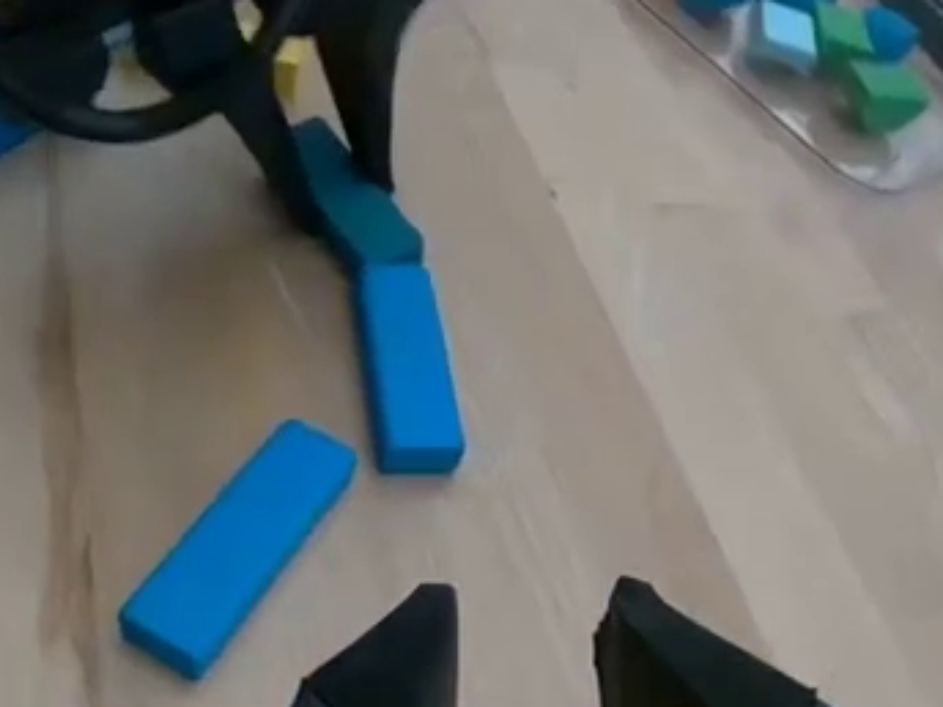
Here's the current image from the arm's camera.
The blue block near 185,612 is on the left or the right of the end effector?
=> To center on the blue block near 185,612, the arm must translate left.
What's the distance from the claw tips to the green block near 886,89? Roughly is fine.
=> From the fingertips, the distance to the green block near 886,89 comes to 44 centimeters.
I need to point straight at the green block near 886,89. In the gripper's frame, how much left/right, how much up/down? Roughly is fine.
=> To center the green block near 886,89 on the tool axis, the gripper moves 21 centimeters right and 8 centimeters up.
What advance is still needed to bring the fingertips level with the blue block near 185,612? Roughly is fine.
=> Ignoring sideways offset, the blue block near 185,612 is ahead of the fingertips along the tool axis by 10 centimeters.
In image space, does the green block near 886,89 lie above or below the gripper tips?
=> The green block near 886,89 appears above the gripper tips in the image.
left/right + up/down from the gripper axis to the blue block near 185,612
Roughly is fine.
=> In the gripper frame, pointing the fingers straight at the blue block near 185,612 calls for a shift of 8 centimeters left and 5 centimeters down.
